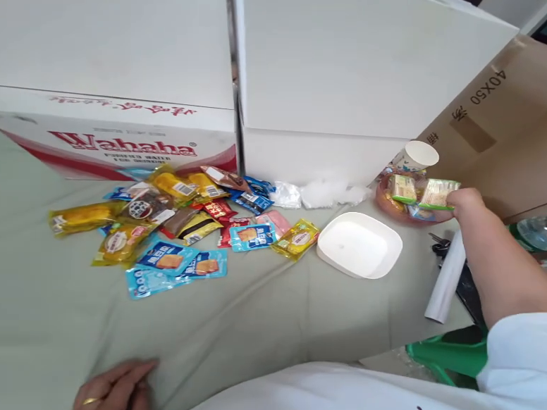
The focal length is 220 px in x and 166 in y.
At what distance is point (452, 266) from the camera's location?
0.423 m

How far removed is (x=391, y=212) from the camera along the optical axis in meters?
0.546

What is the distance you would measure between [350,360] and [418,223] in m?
0.439

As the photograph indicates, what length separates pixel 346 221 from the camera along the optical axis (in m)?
0.503

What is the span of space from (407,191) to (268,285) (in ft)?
1.455

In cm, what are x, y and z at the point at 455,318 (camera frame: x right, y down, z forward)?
(37.8, 31.6, 38.7)

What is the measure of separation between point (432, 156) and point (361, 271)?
0.482m

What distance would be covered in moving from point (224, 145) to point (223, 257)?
28.5cm

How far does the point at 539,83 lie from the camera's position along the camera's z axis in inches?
14.47

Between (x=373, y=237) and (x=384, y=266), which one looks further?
(x=373, y=237)

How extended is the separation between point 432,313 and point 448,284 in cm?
8.7

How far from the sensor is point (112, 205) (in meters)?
0.494

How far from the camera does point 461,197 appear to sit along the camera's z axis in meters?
0.402

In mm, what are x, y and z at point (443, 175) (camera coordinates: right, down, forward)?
(521, -124, 605)

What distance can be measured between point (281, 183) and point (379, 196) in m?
0.264

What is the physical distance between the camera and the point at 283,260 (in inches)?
17.84

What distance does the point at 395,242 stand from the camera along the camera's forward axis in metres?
0.447

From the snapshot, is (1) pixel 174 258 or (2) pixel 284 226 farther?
(2) pixel 284 226

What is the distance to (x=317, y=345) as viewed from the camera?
14.11 inches

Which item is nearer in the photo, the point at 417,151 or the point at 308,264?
the point at 308,264

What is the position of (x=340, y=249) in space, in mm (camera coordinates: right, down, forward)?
(153, 134, 484)
